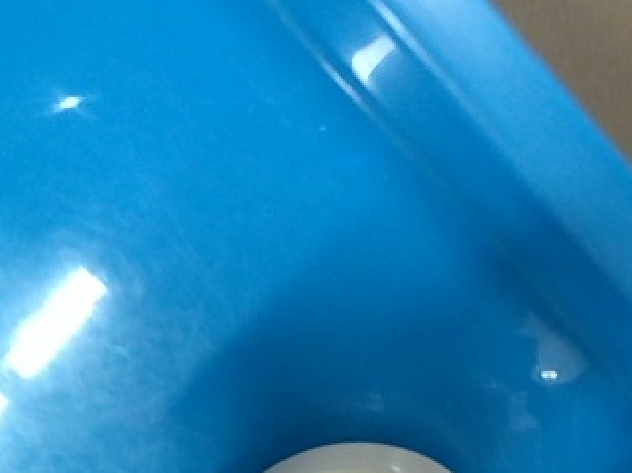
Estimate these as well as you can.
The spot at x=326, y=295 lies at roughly 153 mm from the camera.
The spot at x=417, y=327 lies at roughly 152 mm from the camera.
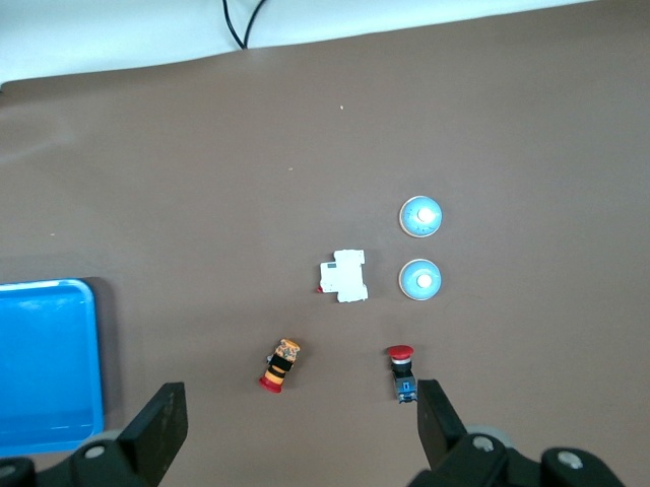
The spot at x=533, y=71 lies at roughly 615 mm from the camera.
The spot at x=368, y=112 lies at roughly 624 mm from the camera.
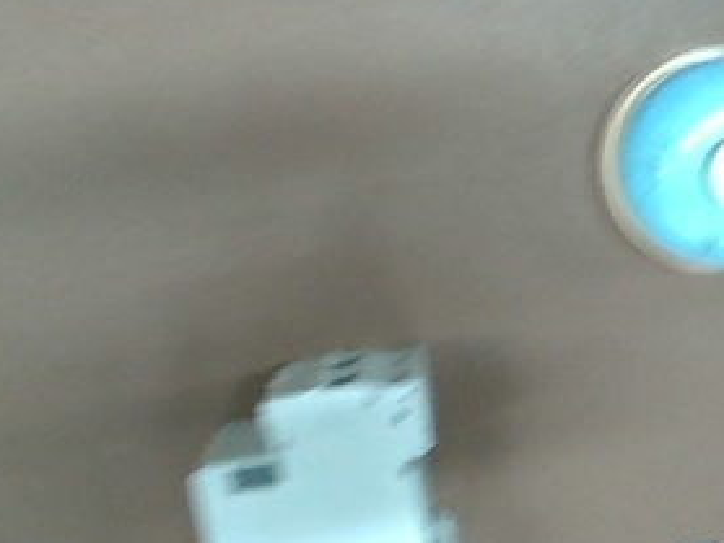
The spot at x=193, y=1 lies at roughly 293 mm from the camera.
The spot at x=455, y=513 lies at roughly 321 mm from the camera.
